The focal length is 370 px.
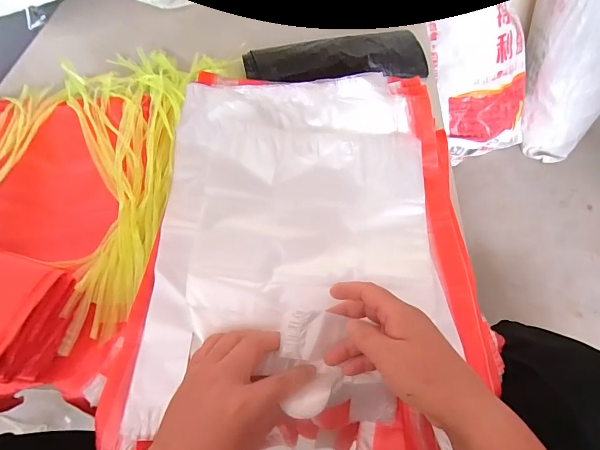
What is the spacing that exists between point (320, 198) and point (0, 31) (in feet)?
2.620

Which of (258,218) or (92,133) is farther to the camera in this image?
(92,133)

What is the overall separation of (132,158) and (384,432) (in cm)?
48.9

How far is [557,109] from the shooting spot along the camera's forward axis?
1038 mm

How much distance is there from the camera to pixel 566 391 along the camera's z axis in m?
0.341

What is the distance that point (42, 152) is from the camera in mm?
584

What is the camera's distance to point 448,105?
99.3 cm

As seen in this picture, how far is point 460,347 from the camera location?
36.6cm

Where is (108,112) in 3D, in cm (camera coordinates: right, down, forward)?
(-30.0, -17.9, 61.2)

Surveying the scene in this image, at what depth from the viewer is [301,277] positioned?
0.406 m

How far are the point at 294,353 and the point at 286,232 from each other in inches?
5.62

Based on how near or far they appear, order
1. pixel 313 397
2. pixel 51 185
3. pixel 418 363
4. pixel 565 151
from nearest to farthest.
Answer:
pixel 418 363
pixel 313 397
pixel 51 185
pixel 565 151

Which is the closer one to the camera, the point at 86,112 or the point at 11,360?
the point at 11,360

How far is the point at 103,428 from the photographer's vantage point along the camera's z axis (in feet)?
1.197

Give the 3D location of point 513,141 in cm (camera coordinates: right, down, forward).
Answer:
(68.3, -26.7, 111.3)

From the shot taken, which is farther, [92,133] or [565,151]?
[565,151]

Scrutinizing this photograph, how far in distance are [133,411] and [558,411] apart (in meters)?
0.410

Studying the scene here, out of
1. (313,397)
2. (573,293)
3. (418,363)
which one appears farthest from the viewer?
(573,293)

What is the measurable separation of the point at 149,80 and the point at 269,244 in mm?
436

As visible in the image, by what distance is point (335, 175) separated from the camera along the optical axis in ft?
1.501

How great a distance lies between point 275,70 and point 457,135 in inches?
24.48

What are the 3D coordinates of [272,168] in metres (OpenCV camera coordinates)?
(-0.032, -0.070, 0.454)

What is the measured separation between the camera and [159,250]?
1.364 feet
